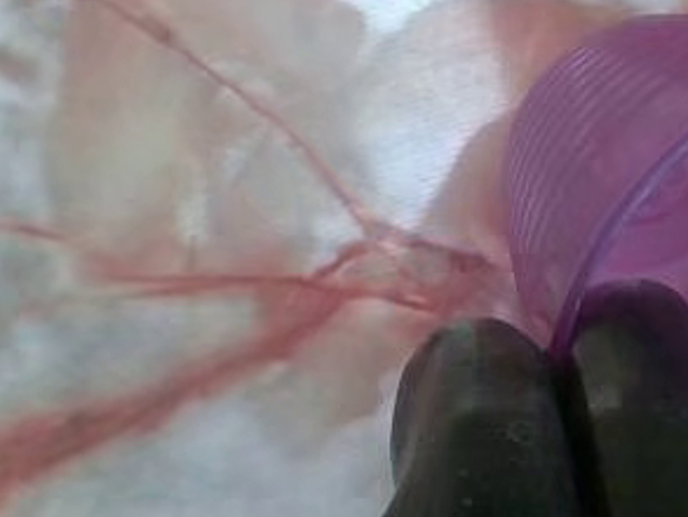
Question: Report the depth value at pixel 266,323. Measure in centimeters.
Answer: 19.4

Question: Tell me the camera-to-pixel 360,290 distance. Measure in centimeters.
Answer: 19.5

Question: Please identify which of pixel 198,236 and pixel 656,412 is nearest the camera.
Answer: pixel 656,412

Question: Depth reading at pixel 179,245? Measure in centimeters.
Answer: 19.4

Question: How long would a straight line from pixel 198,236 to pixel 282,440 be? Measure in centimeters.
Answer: 4.5

